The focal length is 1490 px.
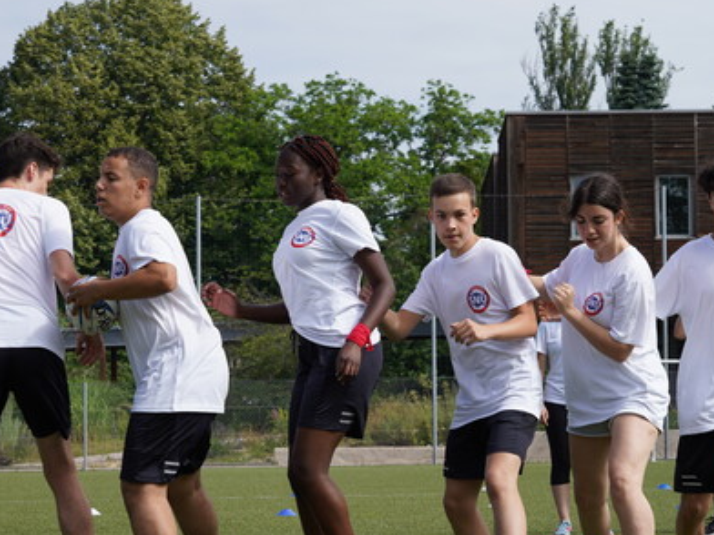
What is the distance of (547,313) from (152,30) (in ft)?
156

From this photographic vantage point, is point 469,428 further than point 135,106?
No

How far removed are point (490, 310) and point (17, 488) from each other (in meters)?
13.6

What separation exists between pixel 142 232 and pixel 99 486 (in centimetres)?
1345

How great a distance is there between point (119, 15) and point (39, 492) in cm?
3766

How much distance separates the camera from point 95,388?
83.9ft

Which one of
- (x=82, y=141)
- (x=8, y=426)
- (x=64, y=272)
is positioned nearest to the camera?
(x=64, y=272)

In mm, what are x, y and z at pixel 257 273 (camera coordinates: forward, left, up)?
(27161, 1811, -117)

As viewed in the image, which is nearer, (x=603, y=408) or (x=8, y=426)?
(x=603, y=408)

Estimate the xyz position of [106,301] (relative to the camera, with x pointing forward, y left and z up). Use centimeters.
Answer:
(573, 96, -13)

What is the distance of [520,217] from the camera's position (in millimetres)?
28534

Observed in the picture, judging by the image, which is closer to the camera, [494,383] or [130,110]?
[494,383]

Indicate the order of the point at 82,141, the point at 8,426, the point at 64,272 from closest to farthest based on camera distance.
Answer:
the point at 64,272 → the point at 8,426 → the point at 82,141

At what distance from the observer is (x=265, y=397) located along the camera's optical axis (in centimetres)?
2547

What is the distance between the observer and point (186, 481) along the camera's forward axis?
6122mm

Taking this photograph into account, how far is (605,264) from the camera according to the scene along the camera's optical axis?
633 centimetres

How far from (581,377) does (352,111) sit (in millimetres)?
45597

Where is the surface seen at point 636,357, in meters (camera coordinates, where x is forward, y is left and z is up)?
(6.22, -1.17, -0.38)

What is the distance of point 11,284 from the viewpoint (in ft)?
20.0

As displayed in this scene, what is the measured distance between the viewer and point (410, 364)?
26.0 metres

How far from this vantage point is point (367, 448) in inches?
1011

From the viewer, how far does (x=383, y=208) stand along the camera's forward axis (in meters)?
28.0

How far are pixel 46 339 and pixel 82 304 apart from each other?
1.28 feet
